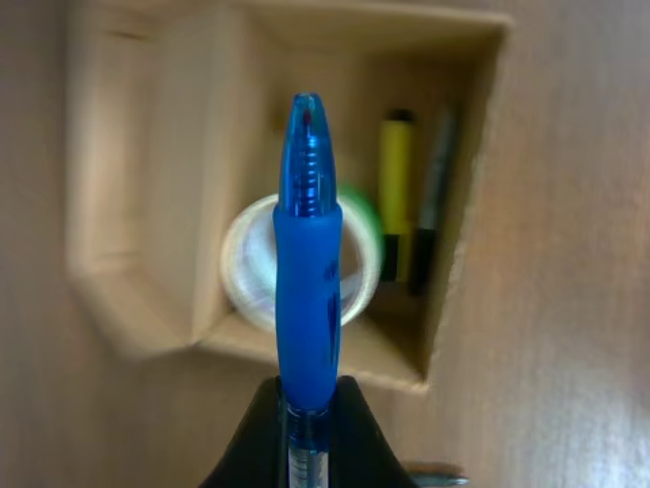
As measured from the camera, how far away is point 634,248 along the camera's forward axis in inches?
11.86

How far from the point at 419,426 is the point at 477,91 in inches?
10.03

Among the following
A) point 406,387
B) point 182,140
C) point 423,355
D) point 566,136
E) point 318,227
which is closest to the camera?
point 318,227

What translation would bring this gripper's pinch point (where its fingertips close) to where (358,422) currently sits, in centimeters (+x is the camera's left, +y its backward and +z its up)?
(-0.8, 2.4, 0.5)

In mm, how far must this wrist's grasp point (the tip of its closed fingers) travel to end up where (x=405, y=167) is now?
230

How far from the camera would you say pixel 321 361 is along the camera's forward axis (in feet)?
0.262

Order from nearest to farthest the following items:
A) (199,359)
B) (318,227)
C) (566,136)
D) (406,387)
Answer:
(318,227), (406,387), (566,136), (199,359)

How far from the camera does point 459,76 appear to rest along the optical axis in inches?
11.61

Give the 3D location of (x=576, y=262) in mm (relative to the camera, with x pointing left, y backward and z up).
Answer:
(-175, -309, -13)

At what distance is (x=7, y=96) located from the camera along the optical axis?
0.351 meters

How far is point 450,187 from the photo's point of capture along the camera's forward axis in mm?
301

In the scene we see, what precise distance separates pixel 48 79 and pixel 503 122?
1.139 ft

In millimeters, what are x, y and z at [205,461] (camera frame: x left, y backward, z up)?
(109, -396, -198)

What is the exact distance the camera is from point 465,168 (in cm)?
28.4

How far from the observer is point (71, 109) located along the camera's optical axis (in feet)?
1.130

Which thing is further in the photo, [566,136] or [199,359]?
[199,359]

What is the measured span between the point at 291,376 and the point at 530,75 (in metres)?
0.286

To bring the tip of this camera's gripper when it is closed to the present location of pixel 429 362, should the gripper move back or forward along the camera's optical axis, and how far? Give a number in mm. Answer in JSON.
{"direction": "forward", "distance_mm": 142}

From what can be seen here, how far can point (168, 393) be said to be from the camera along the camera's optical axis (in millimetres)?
387

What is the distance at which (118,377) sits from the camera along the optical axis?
39.1cm

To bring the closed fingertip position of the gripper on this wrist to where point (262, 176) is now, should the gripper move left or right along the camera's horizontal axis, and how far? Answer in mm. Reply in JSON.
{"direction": "left", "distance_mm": 44}

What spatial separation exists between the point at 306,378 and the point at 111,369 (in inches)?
14.76

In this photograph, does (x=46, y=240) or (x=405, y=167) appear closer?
(x=405, y=167)

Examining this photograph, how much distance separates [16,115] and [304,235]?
0.389 metres

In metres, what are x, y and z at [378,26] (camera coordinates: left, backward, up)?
(-0.030, -0.246, 0.121)

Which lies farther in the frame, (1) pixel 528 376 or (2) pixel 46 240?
(2) pixel 46 240

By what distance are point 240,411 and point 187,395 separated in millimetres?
49
